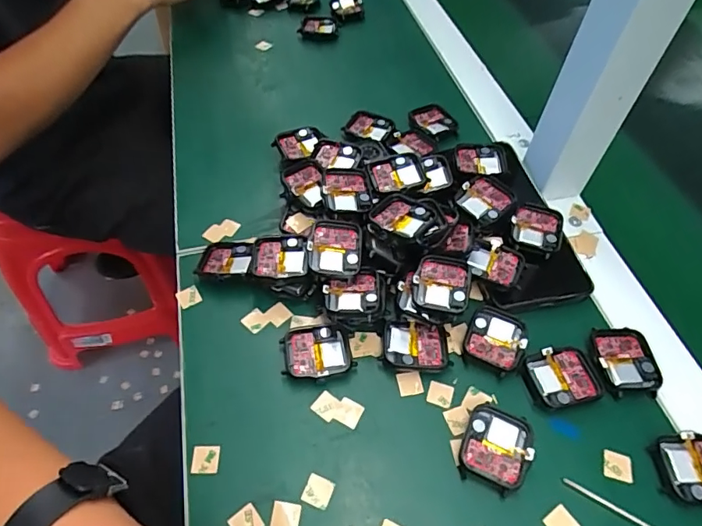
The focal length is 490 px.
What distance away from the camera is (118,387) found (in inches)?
41.08

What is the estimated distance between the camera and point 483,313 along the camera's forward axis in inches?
13.76

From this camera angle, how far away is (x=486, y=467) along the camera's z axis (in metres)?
0.291

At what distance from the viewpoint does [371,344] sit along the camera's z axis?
0.341 metres

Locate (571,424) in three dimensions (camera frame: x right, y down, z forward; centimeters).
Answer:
(13.6, 10.0, 31.1)

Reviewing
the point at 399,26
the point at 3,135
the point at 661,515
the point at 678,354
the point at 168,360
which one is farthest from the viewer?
the point at 168,360

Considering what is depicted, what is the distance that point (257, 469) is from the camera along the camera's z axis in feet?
0.953

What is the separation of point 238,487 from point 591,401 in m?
0.224

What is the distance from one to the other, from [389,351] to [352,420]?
0.051m

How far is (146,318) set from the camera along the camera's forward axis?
39.98 inches

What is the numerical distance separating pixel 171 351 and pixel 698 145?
3.299 ft

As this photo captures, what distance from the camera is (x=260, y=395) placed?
1.046 ft

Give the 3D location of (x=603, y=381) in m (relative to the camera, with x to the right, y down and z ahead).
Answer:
(0.162, 0.076, 0.322)

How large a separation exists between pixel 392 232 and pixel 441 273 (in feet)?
0.146

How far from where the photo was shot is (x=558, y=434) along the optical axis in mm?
307

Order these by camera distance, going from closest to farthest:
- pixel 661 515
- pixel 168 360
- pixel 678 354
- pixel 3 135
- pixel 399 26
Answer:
pixel 661 515 → pixel 678 354 → pixel 3 135 → pixel 399 26 → pixel 168 360

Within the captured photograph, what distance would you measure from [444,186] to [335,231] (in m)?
0.112

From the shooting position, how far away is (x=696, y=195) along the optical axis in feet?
2.004

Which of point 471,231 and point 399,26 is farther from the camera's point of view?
point 399,26

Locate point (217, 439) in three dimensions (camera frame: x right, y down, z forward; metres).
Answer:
(-0.082, 0.107, 0.300)

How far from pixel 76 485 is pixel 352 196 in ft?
0.817

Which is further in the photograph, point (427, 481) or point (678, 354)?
point (678, 354)

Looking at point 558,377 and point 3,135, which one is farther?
point 3,135
